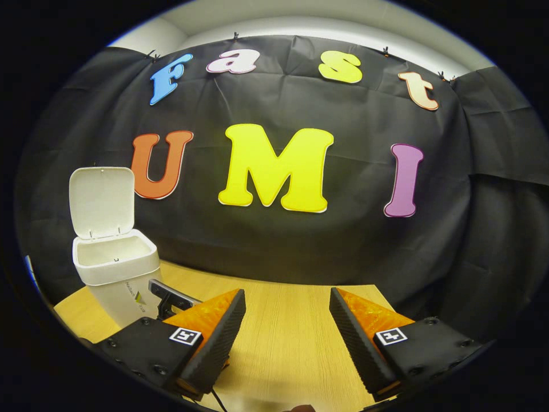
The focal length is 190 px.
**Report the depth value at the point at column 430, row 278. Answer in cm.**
It's about 63.7 cm away.

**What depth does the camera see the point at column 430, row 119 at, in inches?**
It's about 21.2 in away.

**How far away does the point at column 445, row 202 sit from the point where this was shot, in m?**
The camera is 0.570 m from the point at column 445, row 202.

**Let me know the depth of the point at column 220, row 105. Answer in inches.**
Around 24.1 in.

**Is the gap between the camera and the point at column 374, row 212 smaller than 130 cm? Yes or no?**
Yes

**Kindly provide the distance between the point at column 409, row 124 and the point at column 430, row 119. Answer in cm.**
Somewhere around 18.9 cm.

